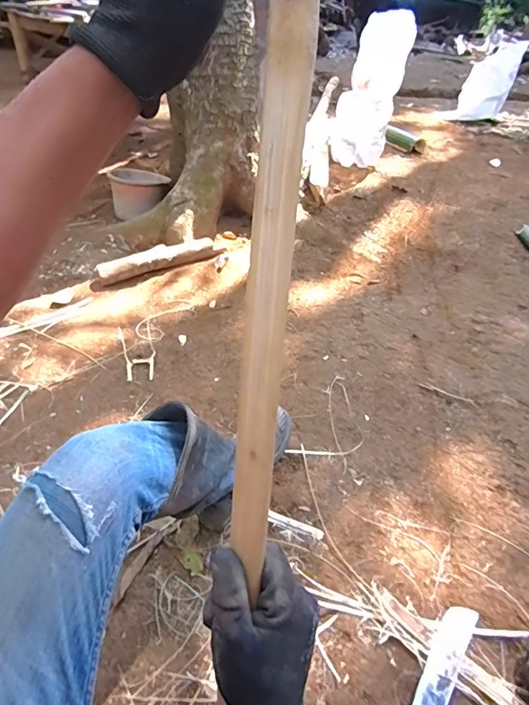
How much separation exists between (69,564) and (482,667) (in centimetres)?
60.0

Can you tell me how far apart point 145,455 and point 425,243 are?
1422mm

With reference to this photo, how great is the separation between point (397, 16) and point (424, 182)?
76.7cm

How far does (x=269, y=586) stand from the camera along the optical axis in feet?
1.088

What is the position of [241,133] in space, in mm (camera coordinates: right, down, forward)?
(-96, -890, 1708)

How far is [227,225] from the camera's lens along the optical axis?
1865mm

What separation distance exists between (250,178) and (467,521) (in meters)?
1.434

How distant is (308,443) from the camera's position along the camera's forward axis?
95.3 centimetres

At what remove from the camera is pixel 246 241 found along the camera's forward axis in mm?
1713

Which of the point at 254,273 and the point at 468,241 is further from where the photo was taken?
the point at 468,241

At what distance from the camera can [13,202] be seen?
0.733 ft

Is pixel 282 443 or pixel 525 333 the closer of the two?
pixel 282 443

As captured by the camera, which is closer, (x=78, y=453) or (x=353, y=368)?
(x=78, y=453)

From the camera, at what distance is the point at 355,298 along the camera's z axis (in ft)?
4.559

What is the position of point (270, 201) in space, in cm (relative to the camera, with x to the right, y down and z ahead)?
(0.3, -8.4, 23.9)

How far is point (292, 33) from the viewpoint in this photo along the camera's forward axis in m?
0.207

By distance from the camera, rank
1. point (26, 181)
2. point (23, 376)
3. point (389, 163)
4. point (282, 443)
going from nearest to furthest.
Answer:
point (26, 181)
point (282, 443)
point (23, 376)
point (389, 163)

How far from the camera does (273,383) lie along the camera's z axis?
0.279 metres

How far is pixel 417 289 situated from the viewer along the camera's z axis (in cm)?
141.7

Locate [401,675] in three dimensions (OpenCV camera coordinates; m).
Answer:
(0.183, 0.436, 0.677)

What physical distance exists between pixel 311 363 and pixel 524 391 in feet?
1.574

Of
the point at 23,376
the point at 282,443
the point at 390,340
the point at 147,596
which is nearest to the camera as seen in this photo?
the point at 147,596

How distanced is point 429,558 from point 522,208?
1541mm
